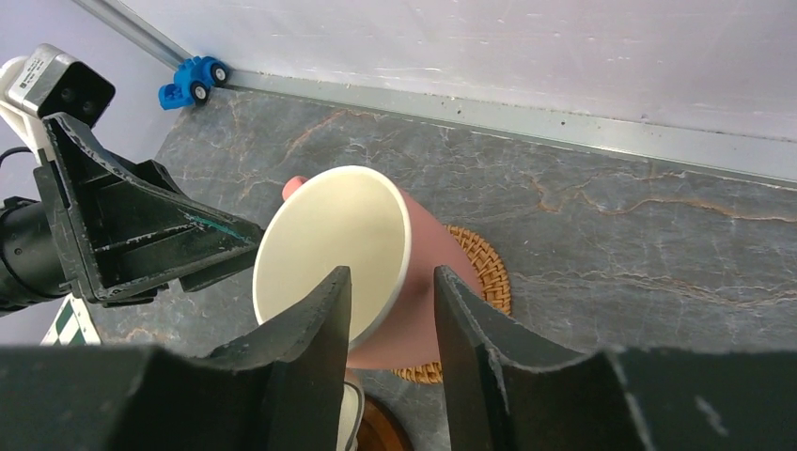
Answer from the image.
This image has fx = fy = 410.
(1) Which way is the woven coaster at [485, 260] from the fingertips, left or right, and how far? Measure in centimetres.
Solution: 5.3 cm right
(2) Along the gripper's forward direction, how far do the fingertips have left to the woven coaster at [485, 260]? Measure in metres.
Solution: 0.055 m
